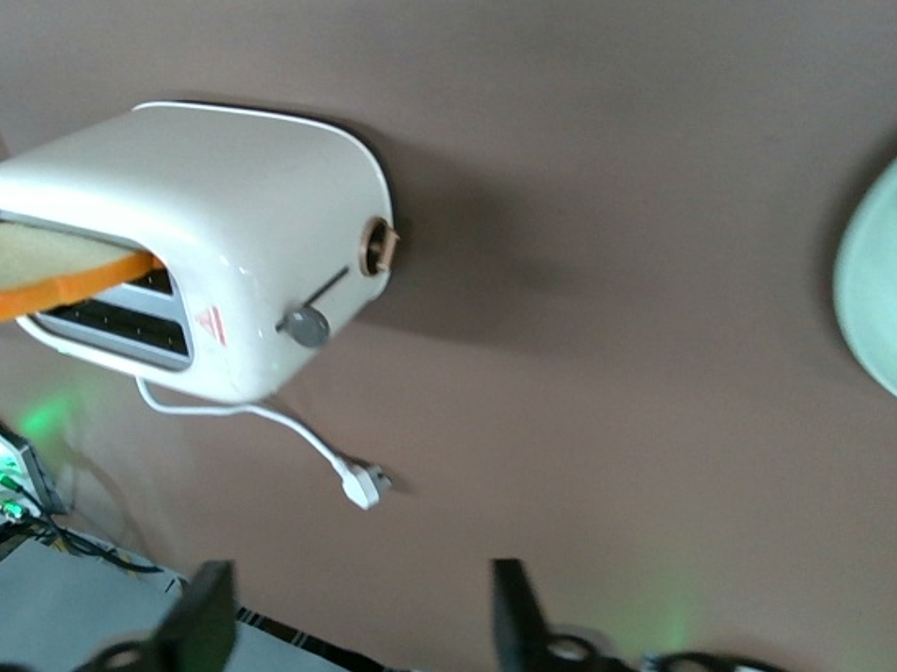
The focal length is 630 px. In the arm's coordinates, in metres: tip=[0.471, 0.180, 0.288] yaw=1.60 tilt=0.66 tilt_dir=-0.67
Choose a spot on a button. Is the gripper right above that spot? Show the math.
Button: at (307, 325)
Going straight down, the gripper lands at: (611, 180)
Offset right in the picture ≈ -0.120 m
Offset up in the picture ≈ -0.046 m
Picture right, in the arm's axes = (cos(yaw), sin(yaw)) = (cos(1.60), sin(1.60)) = (-0.029, 1.000)
Picture up, in the arm's axes = (-sin(yaw), cos(yaw)) = (-1.000, -0.029)
Move = offset right × picture right + offset up × picture up = -0.120 × (-0.029, 1.000) + (-0.046) × (-1.000, -0.029) = (0.049, -0.119) m
Goal = tip + move = (0.471, 0.180) + (0.049, -0.119) = (0.520, 0.061) m
Distance to move = √(0.049² + (-0.119)²) = 0.129 m
Lined up (within 0.02 m)? 0.129 ≥ 0.02, so no
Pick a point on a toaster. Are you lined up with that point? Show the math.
Toaster: at (253, 205)
Going straight down, the gripper lands at: (611, 180)
Offset right in the picture ≈ -0.159 m
Offset up in the picture ≈ 0.008 m (as if seen from straight overhead; perspective puts the point's pixel below the landing spot)
Picture right, in the arm's axes = (cos(yaw), sin(yaw)) = (cos(1.60), sin(1.60)) = (-0.029, 1.000)
Picture up, in the arm's axes = (-sin(yaw), cos(yaw)) = (-1.000, -0.029)
Move = offset right × picture right + offset up × picture up = -0.159 × (-0.029, 1.000) + 0.008 × (-1.000, -0.029) = (-0.003, -0.159) m
Goal = tip + move = (0.471, 0.180) + (-0.003, -0.159) = (0.468, 0.021) m
Distance to move = √((-0.003)² + (-0.159)²) = 0.159 m
Lined up (within 0.02 m)? 0.159 ≥ 0.02, so no
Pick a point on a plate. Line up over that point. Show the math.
Plate: at (879, 304)
Going straight down, the gripper lands at: (611, 180)
Offset right in the picture ≈ 0.148 m
Offset up in the picture ≈ -0.042 m
Picture right, in the arm's axes = (cos(yaw), sin(yaw)) = (cos(1.60), sin(1.60)) = (-0.029, 1.000)
Picture up, in the arm's axes = (-sin(yaw), cos(yaw)) = (-1.000, -0.029)
Move = offset right × picture right + offset up × picture up = 0.148 × (-0.029, 1.000) + (-0.042) × (-1.000, -0.029) = (0.038, 0.149) m
Goal = tip + move = (0.471, 0.180) + (0.038, 0.149) = (0.509, 0.329) m
Distance to move = √(0.038² + 0.149²) = 0.154 m
Lined up before moving (within 0.02 m)? 0.154 ≥ 0.02, so no
